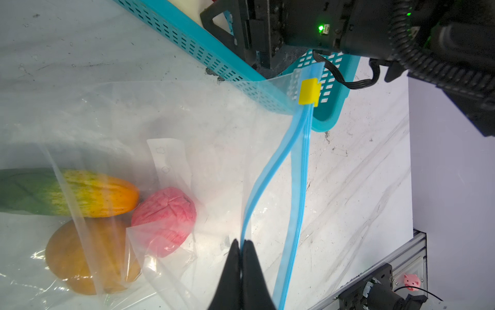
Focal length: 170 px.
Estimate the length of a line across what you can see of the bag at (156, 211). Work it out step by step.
Physical size ≈ 26.3 cm
Edges: (156, 82), (156, 292)
Apparent size = 292 - 82 = 210 px
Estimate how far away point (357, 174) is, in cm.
41.4
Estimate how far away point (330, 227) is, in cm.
37.8
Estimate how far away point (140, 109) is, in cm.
22.2
